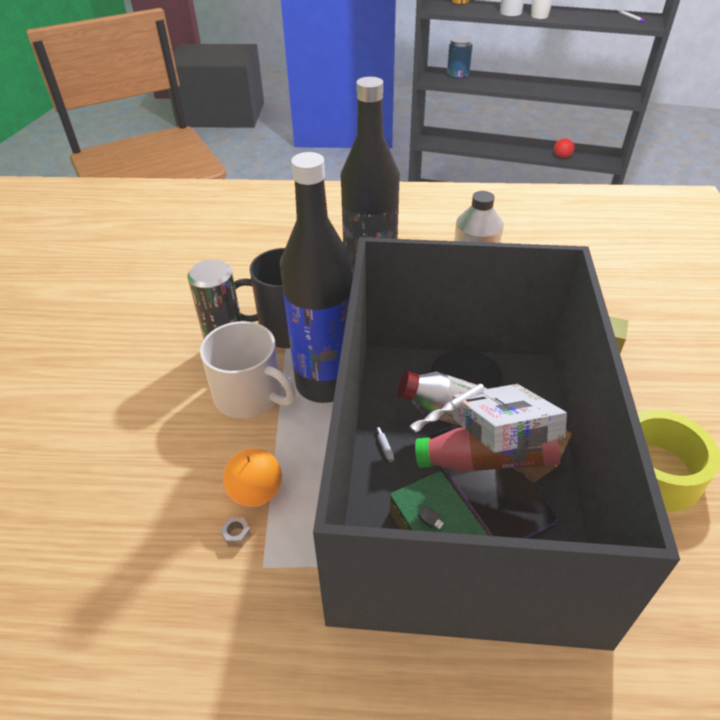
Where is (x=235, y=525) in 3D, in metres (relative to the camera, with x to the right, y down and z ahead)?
(-0.128, 0.172, 0.645)

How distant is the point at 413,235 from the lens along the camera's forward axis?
1.02 metres

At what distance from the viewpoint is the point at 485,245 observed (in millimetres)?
706

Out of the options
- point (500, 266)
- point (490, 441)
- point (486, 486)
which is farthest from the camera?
point (500, 266)

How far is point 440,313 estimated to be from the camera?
78.3 centimetres

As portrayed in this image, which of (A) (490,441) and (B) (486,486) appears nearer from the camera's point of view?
(A) (490,441)

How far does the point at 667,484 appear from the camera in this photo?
625 millimetres

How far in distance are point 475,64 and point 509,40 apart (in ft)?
0.73

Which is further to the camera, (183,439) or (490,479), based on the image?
(183,439)

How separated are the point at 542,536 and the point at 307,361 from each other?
0.32m

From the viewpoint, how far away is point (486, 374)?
0.75m

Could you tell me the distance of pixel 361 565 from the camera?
0.48 meters

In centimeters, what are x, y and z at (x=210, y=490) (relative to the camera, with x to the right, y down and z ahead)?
(-16.3, 14.3, 68.1)

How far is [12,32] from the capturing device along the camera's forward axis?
3.17m

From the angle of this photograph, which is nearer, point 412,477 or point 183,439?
point 412,477

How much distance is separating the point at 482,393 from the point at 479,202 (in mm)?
328

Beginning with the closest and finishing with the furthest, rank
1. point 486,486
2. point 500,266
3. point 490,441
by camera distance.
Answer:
1. point 490,441
2. point 486,486
3. point 500,266

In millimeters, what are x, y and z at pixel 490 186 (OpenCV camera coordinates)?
(237, -315, 1130)

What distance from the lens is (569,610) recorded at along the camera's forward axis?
0.51 meters

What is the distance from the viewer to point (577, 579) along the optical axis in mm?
469

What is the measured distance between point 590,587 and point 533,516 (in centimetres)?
16.4

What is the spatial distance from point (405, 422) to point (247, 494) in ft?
0.69

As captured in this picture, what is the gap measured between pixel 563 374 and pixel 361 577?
388 mm
